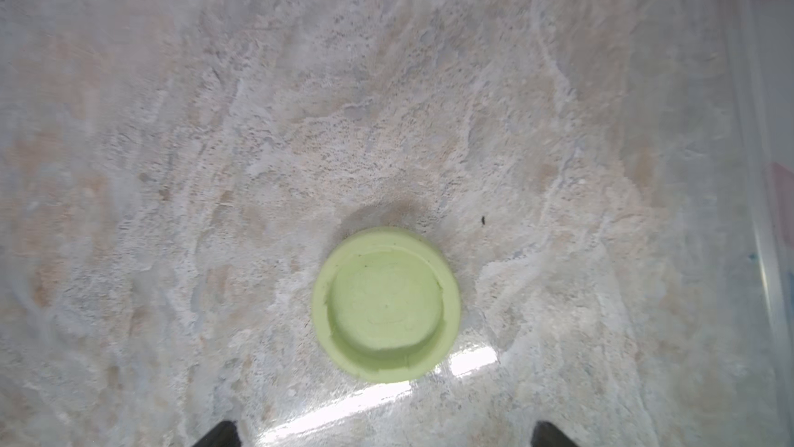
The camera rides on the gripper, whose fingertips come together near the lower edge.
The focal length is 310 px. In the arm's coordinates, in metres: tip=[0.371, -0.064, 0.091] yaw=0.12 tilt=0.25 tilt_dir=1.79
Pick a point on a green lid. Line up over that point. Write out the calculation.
Green lid: at (385, 308)
Where the gripper would land: (395, 324)
Error right in the image ≈ -0.006 m
Error up in the image ≈ 0.009 m
Image right, in the arm's axes = (cos(yaw), sin(yaw)) = (cos(0.12), sin(0.12)) = (0.993, 0.120)
Image up, in the arm's axes = (-sin(yaw), cos(yaw)) = (-0.120, 0.993)
Move = error right × image right + error up × image up = -0.006 × (0.993, 0.120) + 0.009 × (-0.120, 0.993) = (-0.007, 0.008) m
New position = tip + move = (0.371, -0.064) + (-0.007, 0.008) = (0.364, -0.056) m
Length of the move = √((-0.007)² + 0.008²) = 0.011 m
Lined up to begin with (within 0.02 m)? 0.011 < 0.02, so yes
